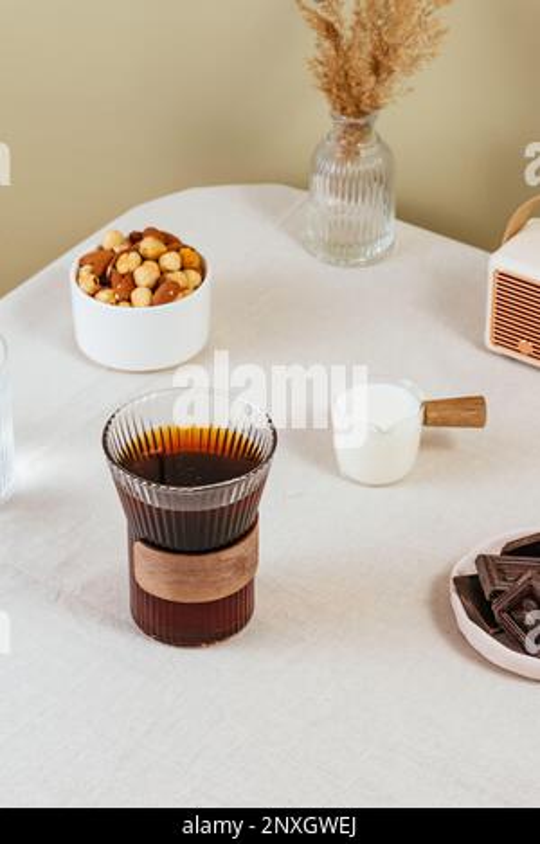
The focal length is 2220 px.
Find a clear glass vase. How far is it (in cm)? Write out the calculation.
Position in the image: (351, 195)
Edges: (348, 265), (355, 119)
Apparent span = √((355 - 348)² + (265 - 119)²) = 146 px
Physical span ≈ 9.8 cm
Depth = focal length × physical span / apparent span = 2220 × 9.8 / 146 = 149.0 cm
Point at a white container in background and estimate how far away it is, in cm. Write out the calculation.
Position in the image: (141, 330)
Edges: (74, 330), (209, 330)
Apparent span = 209 - 74 = 135 px
Physical span ≈ 8.3 cm
Depth = focal length × physical span / apparent span = 2220 × 8.3 / 135 = 136.5 cm
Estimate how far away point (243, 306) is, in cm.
145.0
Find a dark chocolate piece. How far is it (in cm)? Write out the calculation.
Position in the image: (476, 603)
Edges: (461, 576), (494, 634)
Apparent span = √((494 - 461)² + (634 - 576)²) = 67 px
Physical span ≈ 3.5 cm
Depth = focal length × physical span / apparent span = 2220 × 3.5 / 67 = 116.0 cm
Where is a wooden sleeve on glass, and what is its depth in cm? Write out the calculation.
Position in the image: (197, 571)
Edges: (135, 578), (258, 564)
Apparent span = √((258 - 135)² + (578 - 564)²) = 124 px
Physical span ≈ 6.4 cm
Depth = focal length × physical span / apparent span = 2220 × 6.4 / 124 = 114.6 cm
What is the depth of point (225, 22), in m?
1.612
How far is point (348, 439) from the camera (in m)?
1.275
